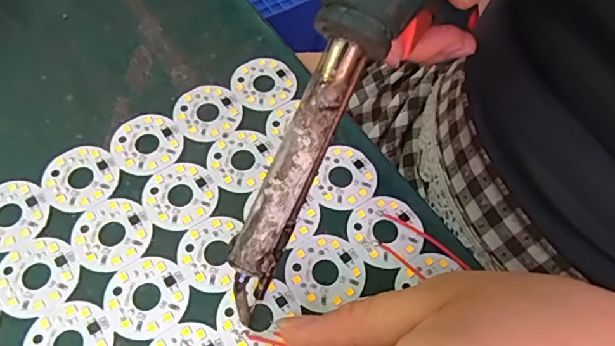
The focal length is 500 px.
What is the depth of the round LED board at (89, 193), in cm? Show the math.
Edge pixels: (45, 195), (113, 160)
True size ≈ 3.3 cm
Size in the image = sqrt((113 - 45)^2 + (195 - 160)^2) = 76 px
Distance = focal length * true size / size in the image = 500 * 3.3 / 76 = 21.7 cm
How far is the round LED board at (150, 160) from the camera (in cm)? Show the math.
Edge pixels: (109, 144), (184, 144)
True size ≈ 3.3 cm
Size in the image = 184 - 109 = 75 px
Distance = focal length * true size / size in the image = 500 * 3.3 / 75 = 22.0 cm
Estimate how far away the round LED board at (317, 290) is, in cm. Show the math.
Edge pixels: (284, 275), (366, 275)
True size ≈ 3.2 cm
Size in the image = 366 - 284 = 82 px
Distance = focal length * true size / size in the image = 500 * 3.2 / 82 = 19.5 cm
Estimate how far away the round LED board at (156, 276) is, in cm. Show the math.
Edge pixels: (103, 298), (189, 298)
True size ≈ 3.2 cm
Size in the image = 189 - 103 = 86 px
Distance = focal length * true size / size in the image = 500 * 3.2 / 86 = 18.6 cm
